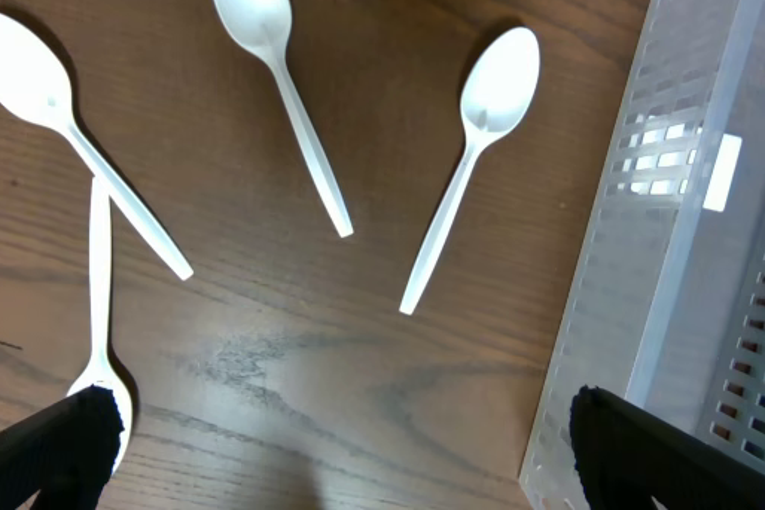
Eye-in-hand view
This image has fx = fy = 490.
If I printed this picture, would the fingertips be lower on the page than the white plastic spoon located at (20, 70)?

yes

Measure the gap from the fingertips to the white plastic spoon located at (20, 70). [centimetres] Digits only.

25.6

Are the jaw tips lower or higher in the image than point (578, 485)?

higher

